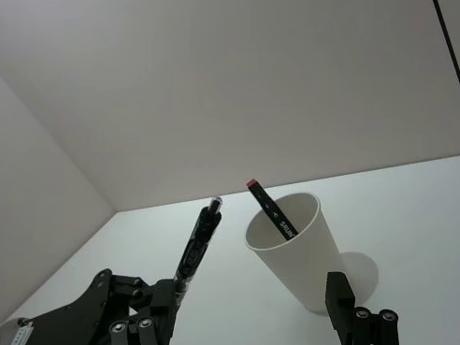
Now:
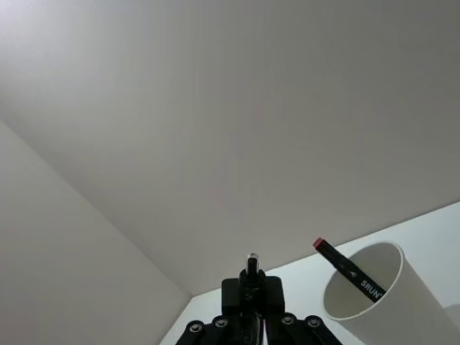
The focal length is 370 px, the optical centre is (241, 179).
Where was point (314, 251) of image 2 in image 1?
[245, 190]
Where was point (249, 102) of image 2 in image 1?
[211, 36]
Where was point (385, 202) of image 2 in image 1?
[315, 158]
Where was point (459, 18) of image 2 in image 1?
[417, 9]
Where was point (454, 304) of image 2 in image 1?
[349, 251]
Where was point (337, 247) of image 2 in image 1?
[266, 189]
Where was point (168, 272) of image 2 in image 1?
[97, 185]
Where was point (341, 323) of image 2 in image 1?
[257, 252]
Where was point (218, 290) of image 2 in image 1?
[145, 210]
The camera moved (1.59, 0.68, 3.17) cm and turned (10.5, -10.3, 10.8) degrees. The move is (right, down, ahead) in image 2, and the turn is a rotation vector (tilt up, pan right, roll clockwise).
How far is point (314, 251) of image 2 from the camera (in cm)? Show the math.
Same point in image 1: (245, 190)
Lens distortion: small
Without the rotation = (245, 190) rotated by (-10.5, 10.3, -10.8) degrees = (322, 252)
Disparity in x = 322 - 314 = 8 px, too small to triangulate
Depth by eye ~ 70.5 cm
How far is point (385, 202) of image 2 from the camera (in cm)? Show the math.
Same point in image 1: (315, 158)
Lens distortion: small
Without the rotation = (315, 158) rotated by (-10.5, 10.3, -10.8) degrees = (389, 206)
Disparity in x = 389 - 385 = 4 px, too small to triangulate
Depth by eye ~ 56.1 cm
